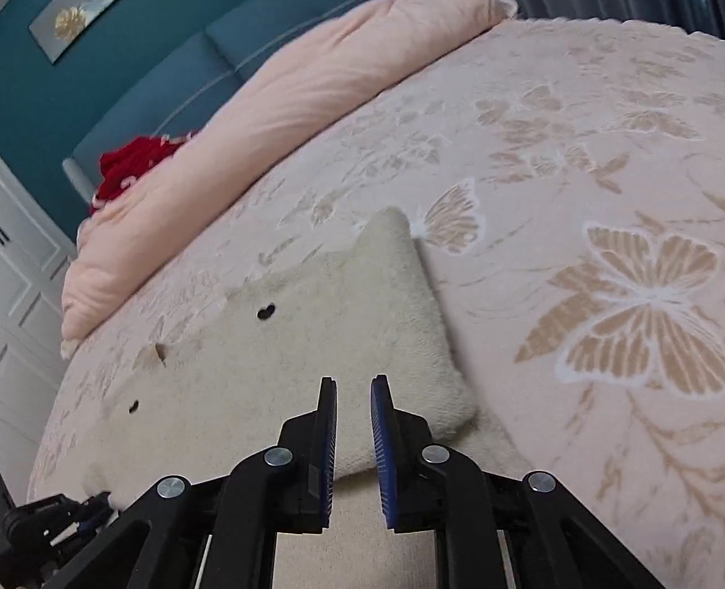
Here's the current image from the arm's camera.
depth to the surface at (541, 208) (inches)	9.5
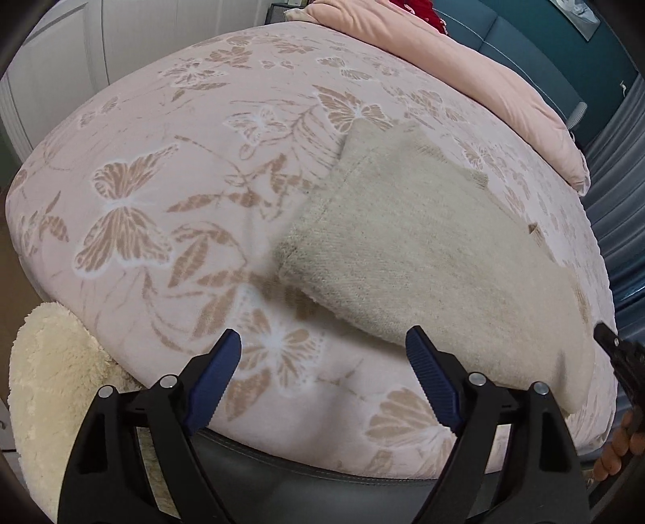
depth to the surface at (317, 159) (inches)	9.1
